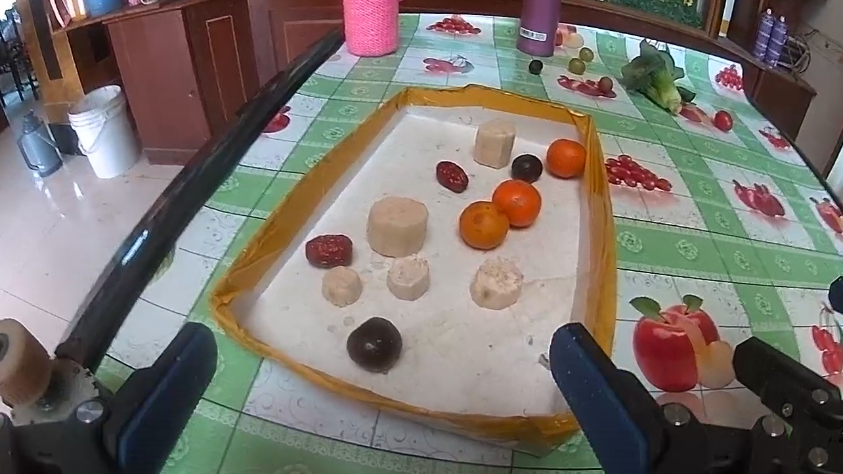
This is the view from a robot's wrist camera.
In real life, the one that is shorter in length out of the round speckled fruit at x=375, y=344 and the pink knitted-sleeve jar at x=371, y=12 is the round speckled fruit.
Horizontal move in the image needed to bring the round speckled fruit at x=375, y=344 to the orange at x=517, y=199: right.
In this photo, the way the pink knitted-sleeve jar at x=371, y=12 must go, left or right, to reach the orange at x=517, y=199 is right.
